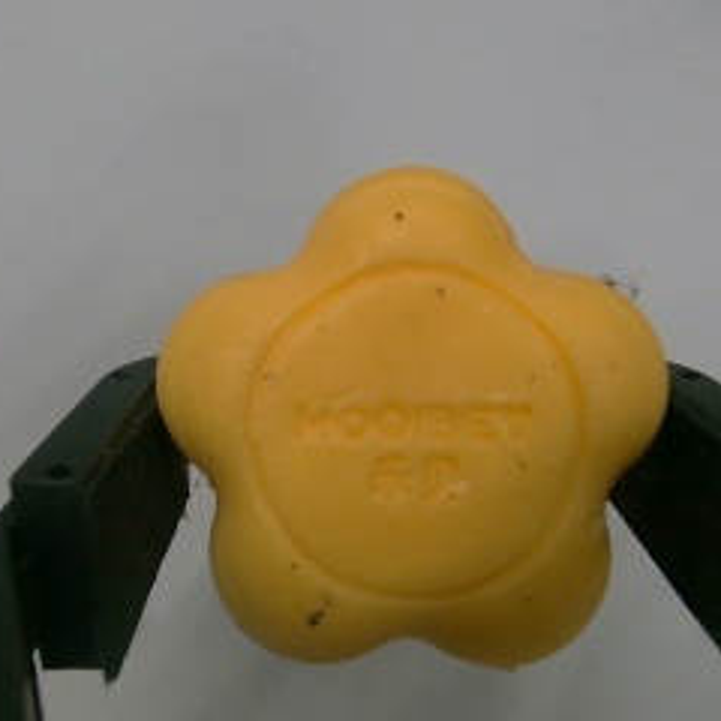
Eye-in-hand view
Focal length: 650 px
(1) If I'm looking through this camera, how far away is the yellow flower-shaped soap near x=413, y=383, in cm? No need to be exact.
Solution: approx. 7 centimetres
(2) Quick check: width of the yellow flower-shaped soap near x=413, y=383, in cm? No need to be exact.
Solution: approx. 6 centimetres
